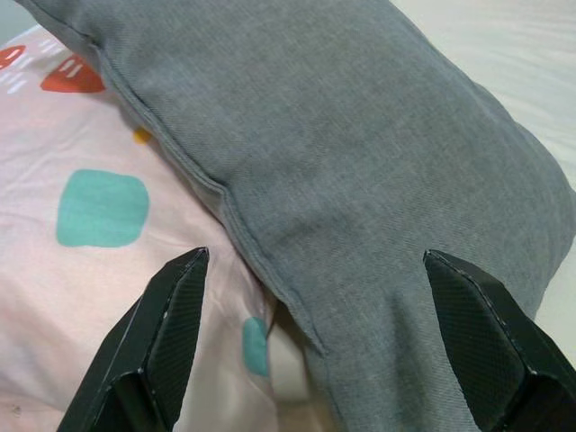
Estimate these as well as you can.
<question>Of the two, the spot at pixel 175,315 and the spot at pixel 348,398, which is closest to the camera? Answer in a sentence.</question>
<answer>Of the two, the spot at pixel 175,315 and the spot at pixel 348,398, the one nearest the camera is the spot at pixel 175,315.</answer>
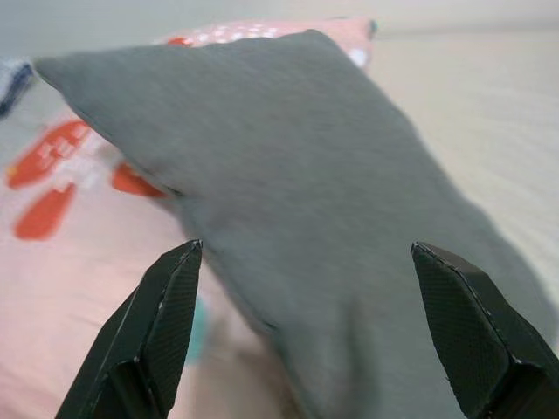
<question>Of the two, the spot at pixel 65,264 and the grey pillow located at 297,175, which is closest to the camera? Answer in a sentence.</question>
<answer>Of the two, the spot at pixel 65,264 and the grey pillow located at 297,175, the one nearest the camera is the grey pillow located at 297,175.</answer>
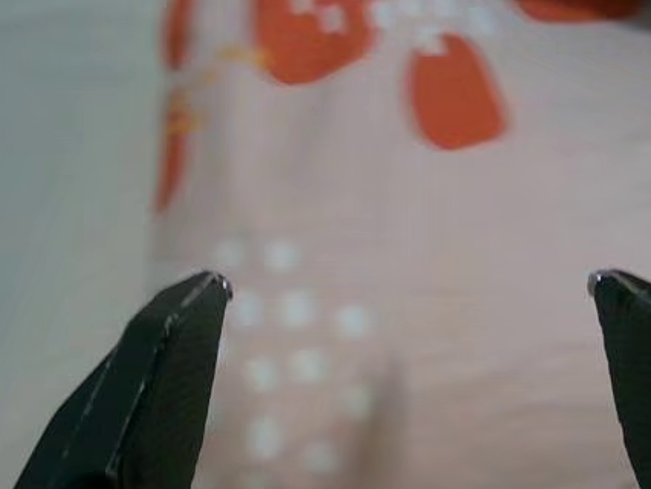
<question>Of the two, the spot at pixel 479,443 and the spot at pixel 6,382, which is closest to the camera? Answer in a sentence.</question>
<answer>Of the two, the spot at pixel 479,443 and the spot at pixel 6,382, the one nearest the camera is the spot at pixel 479,443.</answer>
